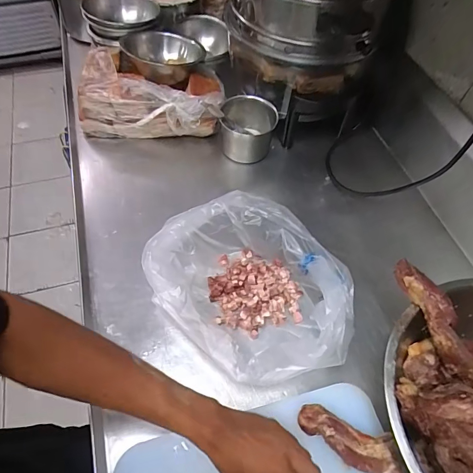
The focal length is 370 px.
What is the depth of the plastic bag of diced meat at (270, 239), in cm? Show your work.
Endpoints: (182, 212), (336, 366)
Physical span: about 32.5 cm
Span in the image = sqrt((336 - 182)^2 + (366 - 212)^2) = 218 px
Depth = focal length * physical span / span in the image = 370 * 32.5 / 218 = 55.2 cm
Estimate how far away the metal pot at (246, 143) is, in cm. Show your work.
Endpoints: (249, 95), (249, 164)
Physical span: about 14.5 cm
Span in the image = 164 - 95 = 69 px
Depth = focal length * physical span / span in the image = 370 * 14.5 / 69 = 77.8 cm
